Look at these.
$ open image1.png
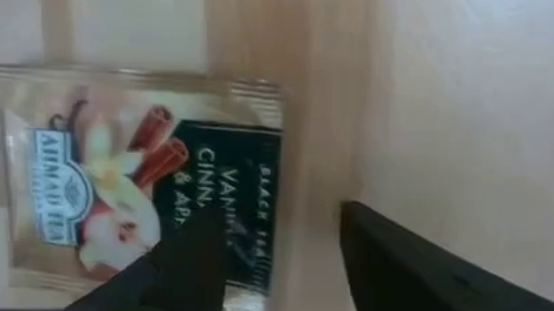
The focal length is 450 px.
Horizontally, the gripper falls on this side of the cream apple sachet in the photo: right
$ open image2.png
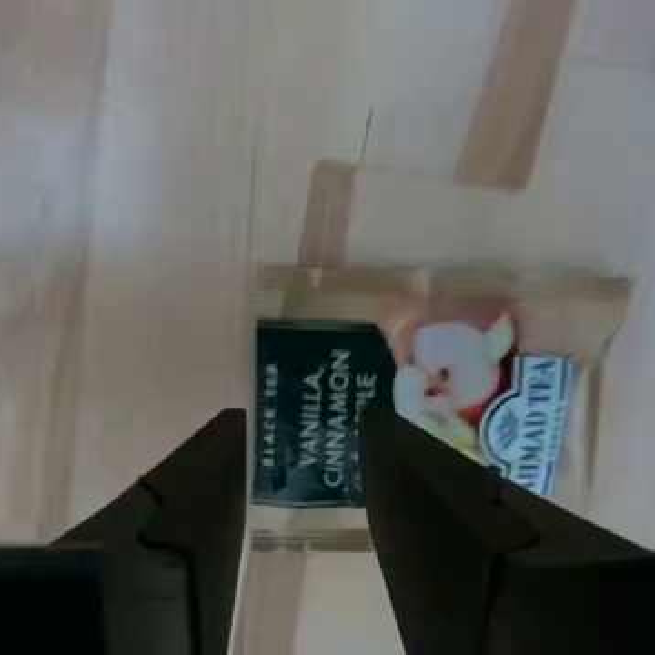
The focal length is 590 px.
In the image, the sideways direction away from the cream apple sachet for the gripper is left.
